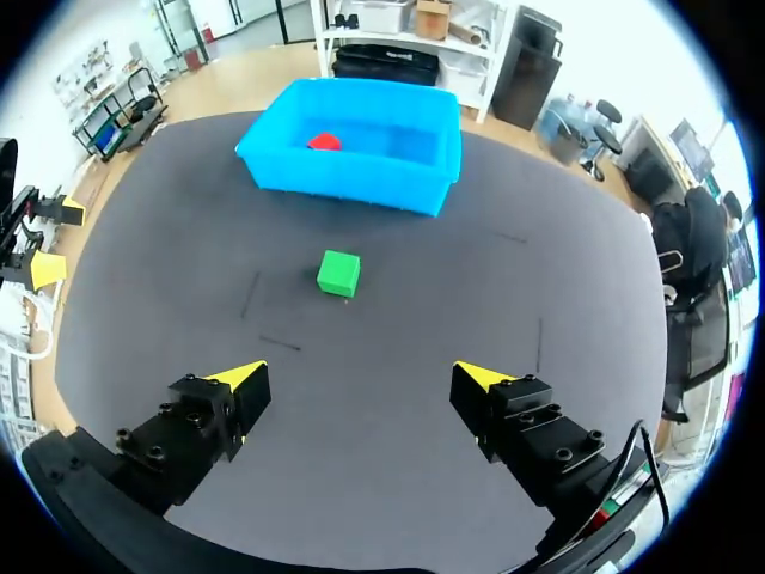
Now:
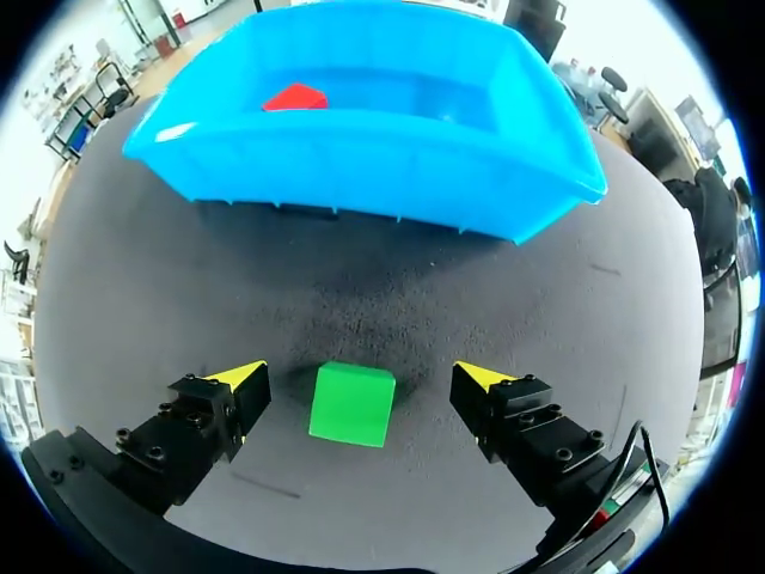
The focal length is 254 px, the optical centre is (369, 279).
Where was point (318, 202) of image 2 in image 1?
[333, 193]
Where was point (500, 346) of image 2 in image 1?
[420, 264]
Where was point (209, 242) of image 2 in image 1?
[272, 209]
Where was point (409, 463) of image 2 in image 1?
[367, 323]
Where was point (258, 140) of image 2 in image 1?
[313, 161]
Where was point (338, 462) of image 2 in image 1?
[327, 319]
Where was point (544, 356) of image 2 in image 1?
[451, 275]
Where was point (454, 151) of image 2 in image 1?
[384, 168]
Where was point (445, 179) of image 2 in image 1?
[385, 180]
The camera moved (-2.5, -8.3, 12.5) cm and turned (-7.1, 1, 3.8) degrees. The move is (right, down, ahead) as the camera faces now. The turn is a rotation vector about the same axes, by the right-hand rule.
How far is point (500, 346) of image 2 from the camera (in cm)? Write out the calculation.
In image 1: (420, 264)
Lens distortion: too large to triangulate
Depth ≈ 11.7 cm
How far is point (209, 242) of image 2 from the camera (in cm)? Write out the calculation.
In image 1: (272, 209)
Lens distortion: too large to triangulate
Depth ≈ 13.2 cm
